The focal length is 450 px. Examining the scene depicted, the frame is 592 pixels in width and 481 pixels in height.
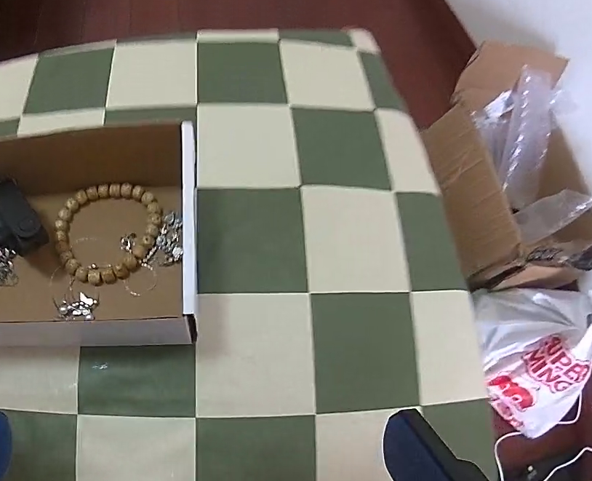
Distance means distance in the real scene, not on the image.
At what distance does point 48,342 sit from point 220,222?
13.7 cm

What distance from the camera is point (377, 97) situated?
375mm

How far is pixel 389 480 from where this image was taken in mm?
252

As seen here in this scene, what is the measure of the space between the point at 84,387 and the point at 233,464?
102 mm

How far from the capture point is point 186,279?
0.209m

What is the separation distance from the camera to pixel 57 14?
3.073ft

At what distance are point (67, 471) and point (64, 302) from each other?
109 mm

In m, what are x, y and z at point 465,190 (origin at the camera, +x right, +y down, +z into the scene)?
(0.290, -0.088, 0.723)

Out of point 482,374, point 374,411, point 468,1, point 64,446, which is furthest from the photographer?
point 468,1

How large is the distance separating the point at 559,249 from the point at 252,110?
0.595 meters

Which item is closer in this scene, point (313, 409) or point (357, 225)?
point (313, 409)

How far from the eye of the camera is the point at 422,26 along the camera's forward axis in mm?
1129

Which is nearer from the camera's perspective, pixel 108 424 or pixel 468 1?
pixel 108 424

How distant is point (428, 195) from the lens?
0.342 metres

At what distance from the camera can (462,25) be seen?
103.7 centimetres

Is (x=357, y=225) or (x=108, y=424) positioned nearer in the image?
(x=108, y=424)

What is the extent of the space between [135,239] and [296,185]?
0.391ft

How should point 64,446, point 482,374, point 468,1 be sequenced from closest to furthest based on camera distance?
point 64,446 → point 482,374 → point 468,1

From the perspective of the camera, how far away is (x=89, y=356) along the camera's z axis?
248 mm

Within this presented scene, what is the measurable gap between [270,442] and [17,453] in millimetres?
158

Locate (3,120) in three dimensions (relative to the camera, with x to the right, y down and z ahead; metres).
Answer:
(-0.235, -0.107, 0.305)

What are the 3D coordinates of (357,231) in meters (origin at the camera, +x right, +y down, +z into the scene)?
(0.044, -0.006, 0.316)

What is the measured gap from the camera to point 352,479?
0.815ft
